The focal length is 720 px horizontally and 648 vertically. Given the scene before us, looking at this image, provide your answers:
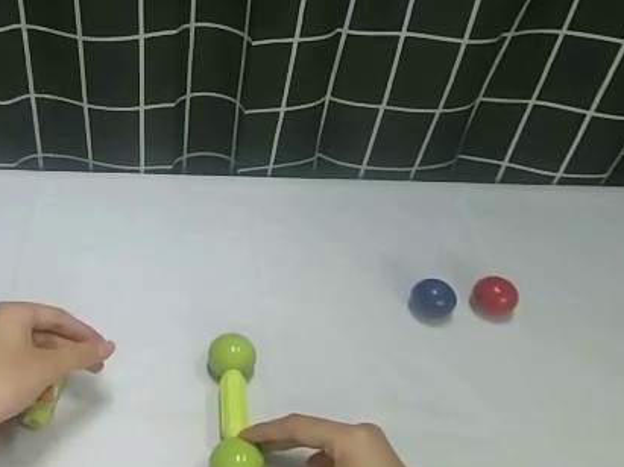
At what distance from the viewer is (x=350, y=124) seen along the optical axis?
70.5 centimetres

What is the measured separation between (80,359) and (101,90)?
275mm

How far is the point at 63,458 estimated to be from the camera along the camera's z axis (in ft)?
1.581

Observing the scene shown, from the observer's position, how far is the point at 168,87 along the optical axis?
630 millimetres

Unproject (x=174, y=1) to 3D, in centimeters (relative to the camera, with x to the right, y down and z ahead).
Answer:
(-11.2, -21.2, 56.5)

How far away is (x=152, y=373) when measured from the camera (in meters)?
0.538

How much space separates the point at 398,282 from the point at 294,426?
0.218 metres

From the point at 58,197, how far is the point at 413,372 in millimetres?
346

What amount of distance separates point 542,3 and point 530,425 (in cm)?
37.5

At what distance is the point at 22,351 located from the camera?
421 mm

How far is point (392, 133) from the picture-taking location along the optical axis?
0.719 m

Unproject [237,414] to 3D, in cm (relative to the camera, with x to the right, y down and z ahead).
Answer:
(-5.2, 12.9, 50.8)

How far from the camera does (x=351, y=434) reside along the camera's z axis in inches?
17.95

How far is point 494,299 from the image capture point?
2.050 ft

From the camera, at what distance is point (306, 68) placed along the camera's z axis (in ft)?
2.100

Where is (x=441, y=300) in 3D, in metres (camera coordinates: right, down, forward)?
(0.098, 0.054, 0.613)
